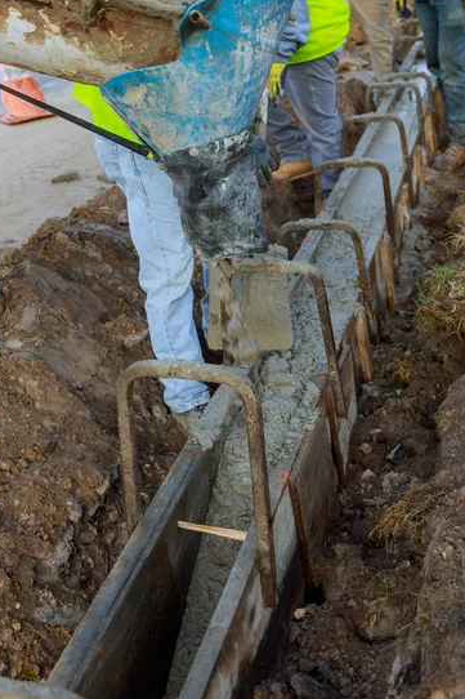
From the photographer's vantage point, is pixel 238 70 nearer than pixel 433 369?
Yes

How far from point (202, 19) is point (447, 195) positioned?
439cm

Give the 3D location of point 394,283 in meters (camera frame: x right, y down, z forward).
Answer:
(1.03, -0.42, 4.88)

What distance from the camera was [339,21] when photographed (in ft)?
16.3

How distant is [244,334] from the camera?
10.5 ft

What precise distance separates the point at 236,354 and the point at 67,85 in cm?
523

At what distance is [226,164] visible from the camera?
2377mm

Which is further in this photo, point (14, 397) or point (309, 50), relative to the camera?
point (309, 50)

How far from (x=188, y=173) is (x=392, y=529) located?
1446 millimetres

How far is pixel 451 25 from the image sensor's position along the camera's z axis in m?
5.75

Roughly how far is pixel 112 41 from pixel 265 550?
5.04 feet

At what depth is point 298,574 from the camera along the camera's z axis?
2897mm

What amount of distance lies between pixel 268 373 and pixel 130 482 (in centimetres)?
105

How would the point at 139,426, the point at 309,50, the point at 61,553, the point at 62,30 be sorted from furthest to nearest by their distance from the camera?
the point at 309,50 → the point at 139,426 → the point at 61,553 → the point at 62,30

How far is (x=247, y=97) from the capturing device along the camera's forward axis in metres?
2.29

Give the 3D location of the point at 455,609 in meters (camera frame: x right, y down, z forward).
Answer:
(0.62, 0.73, 2.16)

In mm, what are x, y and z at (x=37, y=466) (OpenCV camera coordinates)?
(-778, 466, 3095)

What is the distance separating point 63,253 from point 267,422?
185cm

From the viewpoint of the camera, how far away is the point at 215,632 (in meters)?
2.25

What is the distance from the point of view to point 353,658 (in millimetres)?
2527

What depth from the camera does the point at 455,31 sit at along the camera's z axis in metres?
5.81

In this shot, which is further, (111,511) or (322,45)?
(322,45)

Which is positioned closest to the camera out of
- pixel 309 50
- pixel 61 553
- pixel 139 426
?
pixel 61 553
